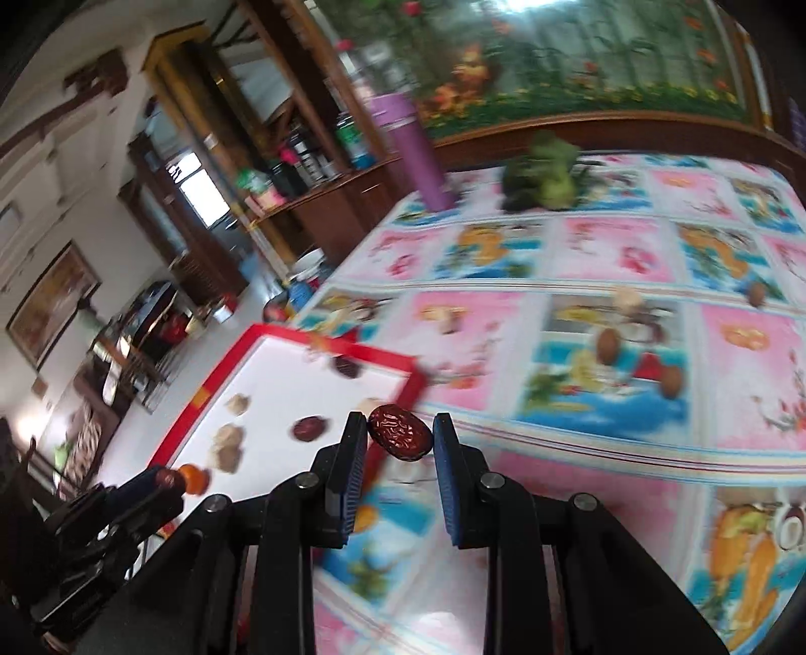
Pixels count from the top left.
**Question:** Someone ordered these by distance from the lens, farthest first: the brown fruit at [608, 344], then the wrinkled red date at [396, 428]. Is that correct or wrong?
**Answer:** correct

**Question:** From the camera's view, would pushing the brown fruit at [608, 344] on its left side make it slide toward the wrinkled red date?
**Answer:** no

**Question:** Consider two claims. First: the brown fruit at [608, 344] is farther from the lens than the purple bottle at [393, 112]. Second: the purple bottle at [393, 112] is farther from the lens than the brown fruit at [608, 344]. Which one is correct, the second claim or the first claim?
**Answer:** the second claim

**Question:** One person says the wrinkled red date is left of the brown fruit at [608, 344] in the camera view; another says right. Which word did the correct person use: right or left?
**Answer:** left

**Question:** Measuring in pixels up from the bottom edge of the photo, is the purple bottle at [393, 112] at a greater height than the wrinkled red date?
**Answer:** yes

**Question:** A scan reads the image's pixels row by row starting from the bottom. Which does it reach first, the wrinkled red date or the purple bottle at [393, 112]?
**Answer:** the wrinkled red date

